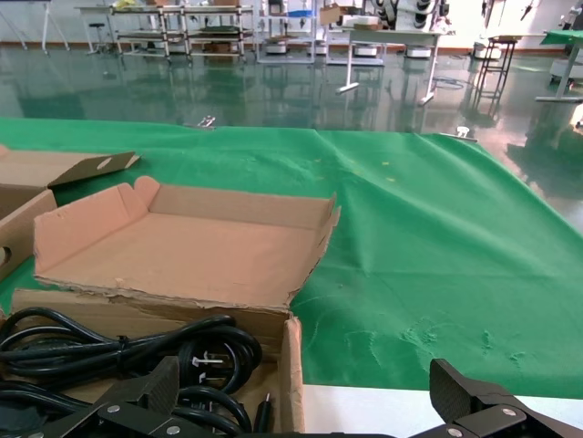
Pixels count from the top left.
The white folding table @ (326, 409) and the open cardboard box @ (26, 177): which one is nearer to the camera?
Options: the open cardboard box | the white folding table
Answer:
the white folding table
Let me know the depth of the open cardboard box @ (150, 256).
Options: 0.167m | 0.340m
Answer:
0.340m
